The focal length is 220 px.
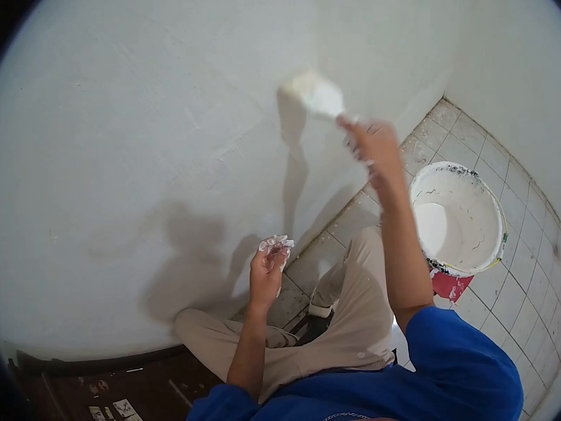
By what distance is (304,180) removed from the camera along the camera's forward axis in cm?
57.3

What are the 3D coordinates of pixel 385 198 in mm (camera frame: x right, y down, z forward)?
(139, -16, 264)

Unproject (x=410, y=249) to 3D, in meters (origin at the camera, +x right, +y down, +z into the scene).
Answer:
(0.184, 0.056, 0.263)

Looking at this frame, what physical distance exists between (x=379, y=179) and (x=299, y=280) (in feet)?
2.87

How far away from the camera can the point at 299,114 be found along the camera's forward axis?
368 millimetres

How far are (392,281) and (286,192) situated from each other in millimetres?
341

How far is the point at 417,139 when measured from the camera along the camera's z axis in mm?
1229

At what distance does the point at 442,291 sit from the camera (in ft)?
1.54

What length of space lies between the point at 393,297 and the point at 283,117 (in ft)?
1.18

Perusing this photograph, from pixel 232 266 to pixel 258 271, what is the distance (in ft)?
0.86

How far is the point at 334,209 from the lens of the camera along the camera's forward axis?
100.4 centimetres

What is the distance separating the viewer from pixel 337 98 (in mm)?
279

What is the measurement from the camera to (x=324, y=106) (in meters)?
0.28

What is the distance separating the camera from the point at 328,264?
41.24 inches

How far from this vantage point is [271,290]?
352mm

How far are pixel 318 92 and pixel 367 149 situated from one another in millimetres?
115

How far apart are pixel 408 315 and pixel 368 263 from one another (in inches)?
7.54

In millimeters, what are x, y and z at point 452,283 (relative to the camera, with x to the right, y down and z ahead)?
(515, 226, 469)
